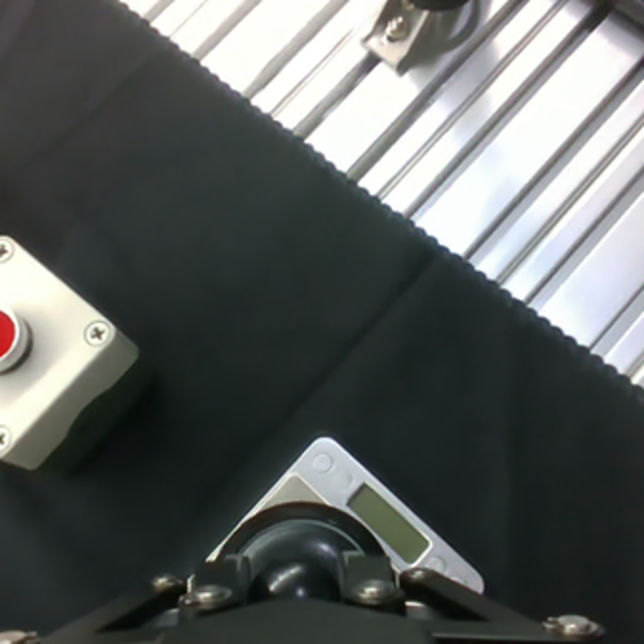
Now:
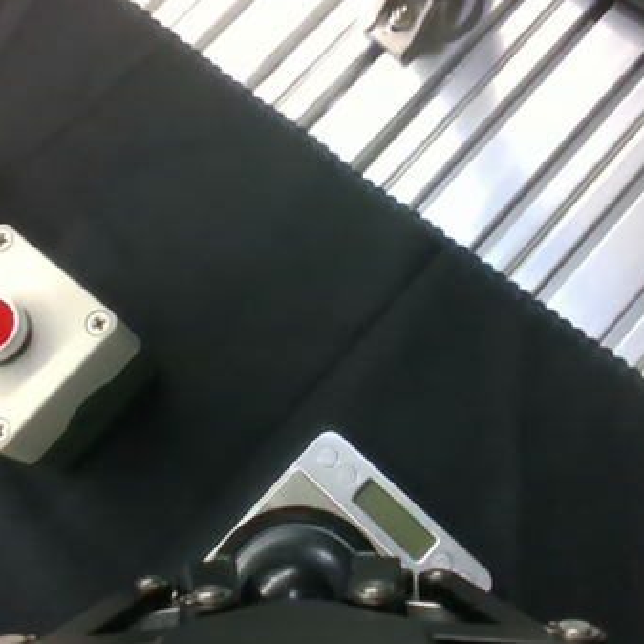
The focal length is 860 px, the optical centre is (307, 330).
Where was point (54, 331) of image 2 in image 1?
[54, 342]
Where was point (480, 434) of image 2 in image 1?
[473, 440]
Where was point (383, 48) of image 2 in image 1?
[379, 58]
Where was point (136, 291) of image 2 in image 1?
[134, 298]
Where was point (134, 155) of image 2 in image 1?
[134, 164]
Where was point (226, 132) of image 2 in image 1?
[224, 141]
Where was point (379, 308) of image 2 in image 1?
[374, 315]
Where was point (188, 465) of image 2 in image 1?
[186, 469]
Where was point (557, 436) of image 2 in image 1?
[548, 442]
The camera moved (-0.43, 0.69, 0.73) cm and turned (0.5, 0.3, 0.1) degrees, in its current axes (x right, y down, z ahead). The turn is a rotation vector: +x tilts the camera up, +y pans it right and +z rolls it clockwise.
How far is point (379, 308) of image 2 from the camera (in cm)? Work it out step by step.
Same point in image 1: (374, 315)
Lens distortion: small
Corrected for the turn = (374, 315) rotated by (-0.5, -0.3, -0.1) degrees = (369, 322)
Disparity in y = 322 - 308 = 14 px
Pixels from centre = 322 - 330 = -8 px
Depth = (focal length * move down - pixels from centre * move ahead) / disparity = (860 * 0.69 - (-8) * 0.73) / 14 = (593.4 - (-5.84)) / 14 = 599.24 / 14 = 42.8 cm
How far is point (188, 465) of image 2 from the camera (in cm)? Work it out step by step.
Same point in image 1: (186, 469)
Lens distortion: small
Corrected for the turn = (186, 469) rotated by (-0.5, -0.3, -0.1) degrees = (181, 477)
Disparity in y = 477 - 465 = 12 px
Pixels from centre = 477 - 330 = 147 px
Depth = (focal length * move down - pixels from centre * move ahead) / disparity = (860 * 0.69 - 147 * 0.73) / 12 = (593.4 - 107.31) / 12 = 486.09 / 12 = 40.5 cm
